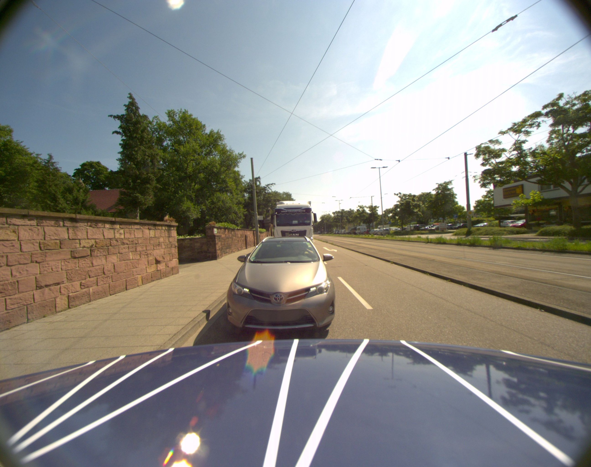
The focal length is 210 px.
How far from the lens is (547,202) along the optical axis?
2209 centimetres

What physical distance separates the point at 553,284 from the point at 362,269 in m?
5.25

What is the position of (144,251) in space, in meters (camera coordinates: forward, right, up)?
(6.40, -4.69, -0.49)

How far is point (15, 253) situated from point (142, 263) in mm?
2859

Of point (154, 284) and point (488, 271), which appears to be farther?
point (488, 271)

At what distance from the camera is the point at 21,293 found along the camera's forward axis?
3499mm

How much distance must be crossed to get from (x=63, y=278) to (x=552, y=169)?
27.7m

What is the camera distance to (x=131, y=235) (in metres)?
5.92

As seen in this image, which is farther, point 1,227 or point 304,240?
point 304,240

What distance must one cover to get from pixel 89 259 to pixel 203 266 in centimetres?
646

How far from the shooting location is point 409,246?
1730 cm

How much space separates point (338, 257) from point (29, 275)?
12496mm

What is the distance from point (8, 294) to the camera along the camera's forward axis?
11.0 ft

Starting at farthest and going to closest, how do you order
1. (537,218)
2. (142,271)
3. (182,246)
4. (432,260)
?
(537,218) → (182,246) → (432,260) → (142,271)

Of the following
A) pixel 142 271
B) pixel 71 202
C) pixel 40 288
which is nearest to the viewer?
pixel 40 288

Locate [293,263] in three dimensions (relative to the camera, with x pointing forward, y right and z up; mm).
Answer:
(4938, -80, -664)

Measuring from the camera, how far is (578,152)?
643 inches

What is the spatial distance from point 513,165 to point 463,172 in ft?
34.0

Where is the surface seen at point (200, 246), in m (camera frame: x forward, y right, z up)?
(12.87, -5.93, -0.65)

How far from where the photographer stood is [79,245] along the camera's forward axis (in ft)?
14.7

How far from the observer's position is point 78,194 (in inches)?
779

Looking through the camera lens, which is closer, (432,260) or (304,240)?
(432,260)

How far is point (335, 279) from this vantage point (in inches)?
279
